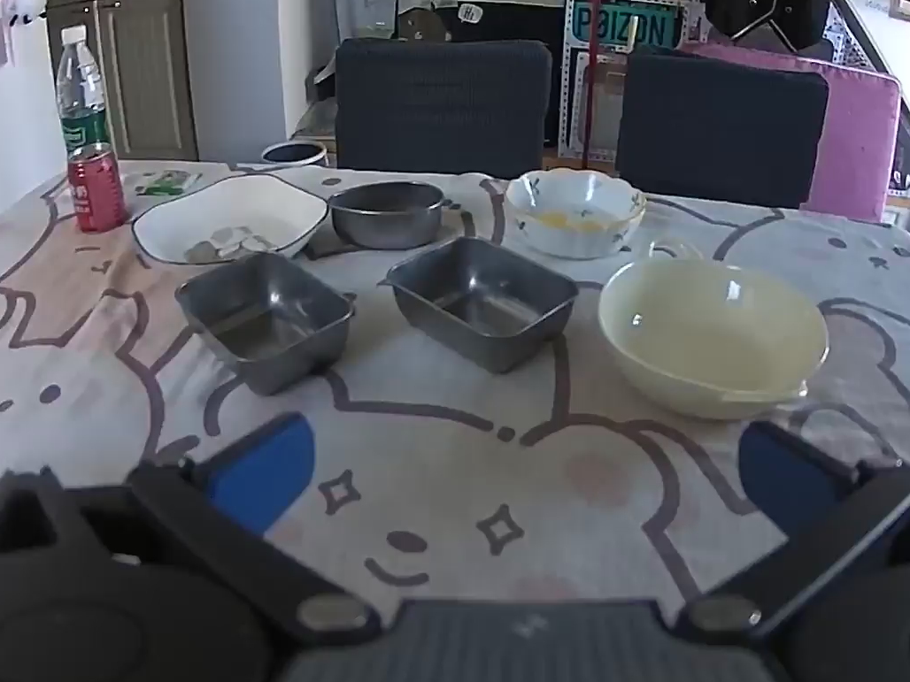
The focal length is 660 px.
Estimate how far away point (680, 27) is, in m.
2.079
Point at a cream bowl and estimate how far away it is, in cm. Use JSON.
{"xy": [711, 337], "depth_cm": 54.1}
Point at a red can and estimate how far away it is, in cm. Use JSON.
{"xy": [96, 200], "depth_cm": 64.1}
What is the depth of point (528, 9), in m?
2.150
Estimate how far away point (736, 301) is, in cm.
53.6
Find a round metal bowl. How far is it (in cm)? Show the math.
Position in the image: (388, 213)
Opposite edges: (331, 219), (442, 213)
Size in the image = √((442 − 331)² + (219 − 213)²) = 111 px
Real size ≈ 11.4 cm
Depth = focal length × real size ÷ size in the image = 660 × 11.4 ÷ 111 = 67.8 cm
